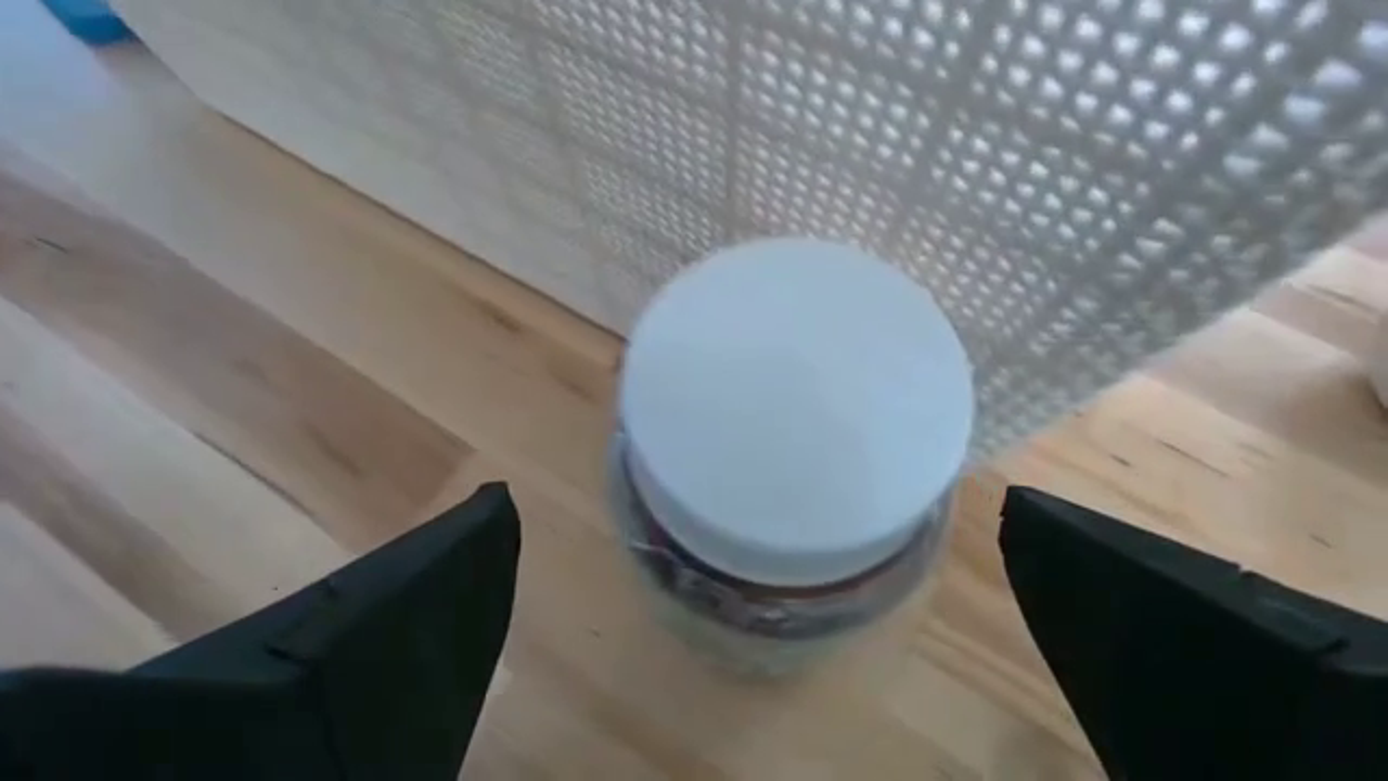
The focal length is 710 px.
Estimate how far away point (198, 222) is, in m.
0.262
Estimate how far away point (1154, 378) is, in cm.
22.8
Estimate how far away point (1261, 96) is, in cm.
6.9
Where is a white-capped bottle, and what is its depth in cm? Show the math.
Pixel: (797, 402)
Opposite edges: (616, 430), (956, 474)
Apparent size = sqrt((956 - 616)^2 + (474 - 430)^2) = 343 px
True size: about 4.9 cm
Distance = focal length * true size / apparent size = 710 * 4.9 / 343 = 10.1 cm
